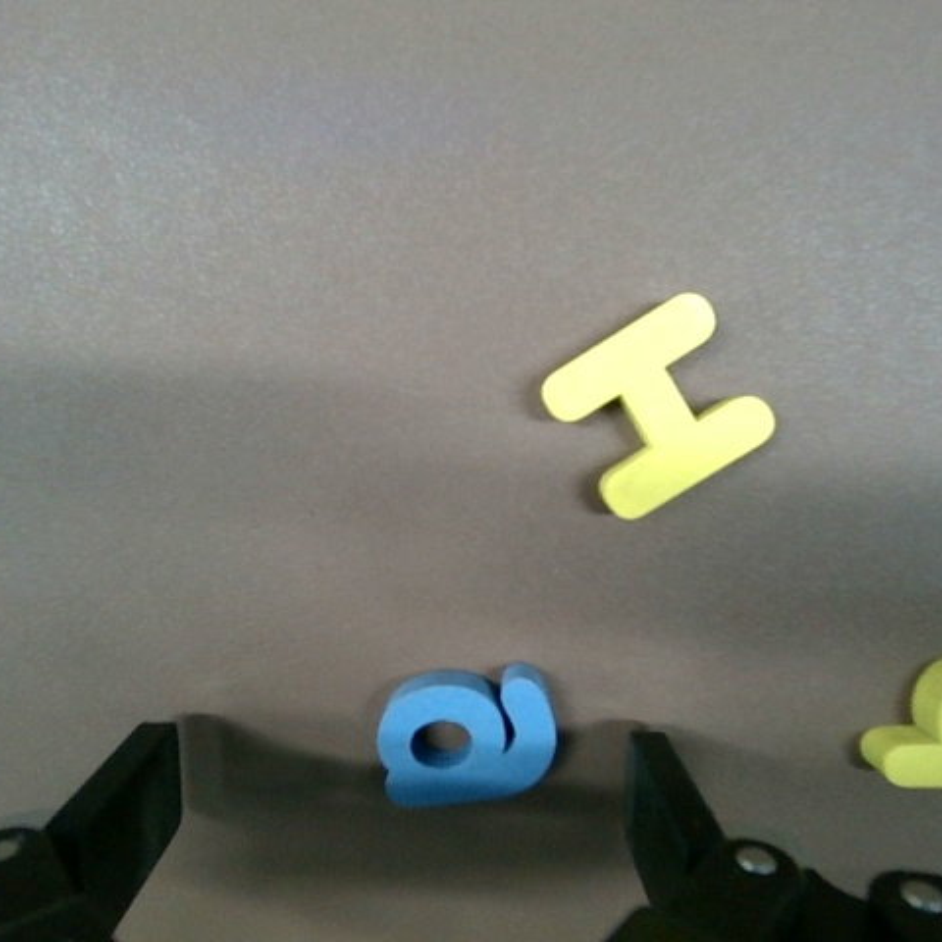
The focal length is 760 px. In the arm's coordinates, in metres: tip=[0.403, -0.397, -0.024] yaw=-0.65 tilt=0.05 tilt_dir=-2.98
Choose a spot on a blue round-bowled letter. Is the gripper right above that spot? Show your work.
Blue round-bowled letter: pixel (466, 738)
Spot straight below the gripper: (403, 767)
Offset right in the image ≈ 0.014 m
Offset up in the image ≈ 0.013 m
Image right, in the arm's axes = (cos(yaw), sin(yaw)) = (cos(-0.65), sin(-0.65)) = (0.796, -0.605)
Image up, in the arm's axes = (-sin(yaw), cos(yaw)) = (0.605, 0.796)
Move = offset right × image right + offset up × image up = 0.014 × (0.796, -0.605) + 0.013 × (0.605, 0.796) = (0.019, 0.002) m
Target = tip + move = (0.403, -0.397) + (0.019, 0.002) = (0.422, -0.395) m
Distance to move = √(0.019² + 0.002²) = 0.019 m
Lined up (within 0.02 m)? 0.019 < 0.02, so yes
